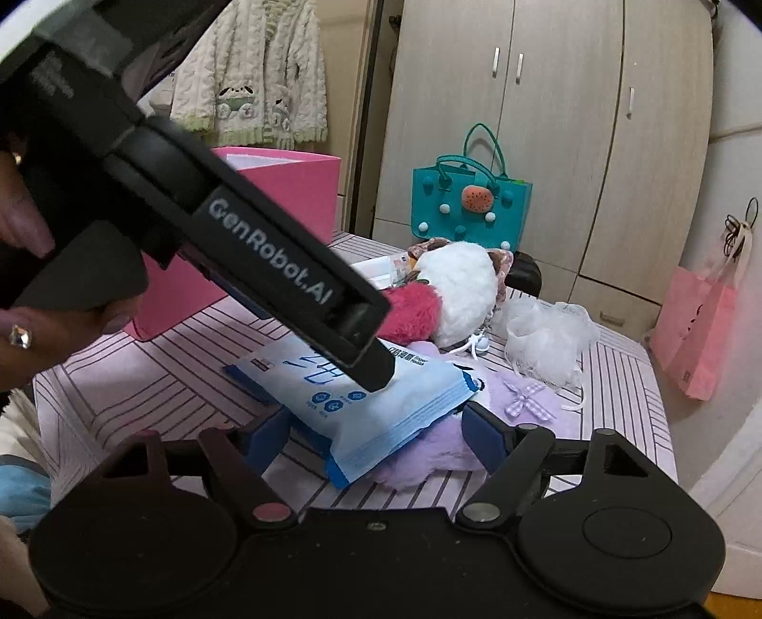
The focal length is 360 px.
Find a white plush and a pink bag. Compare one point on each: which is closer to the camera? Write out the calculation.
White plush: pixel (458, 269), depth: about 25.0 cm
Pink bag: pixel (678, 332), depth: about 65.7 cm
Compare the depths: 25.0 < 65.7
Closer to the camera: white plush
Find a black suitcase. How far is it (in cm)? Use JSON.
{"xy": [525, 276], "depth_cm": 87.2}
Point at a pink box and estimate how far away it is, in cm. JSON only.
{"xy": [303, 181], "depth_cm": 33.6}
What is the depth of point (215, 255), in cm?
7.0
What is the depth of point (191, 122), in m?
0.751
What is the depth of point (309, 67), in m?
0.949
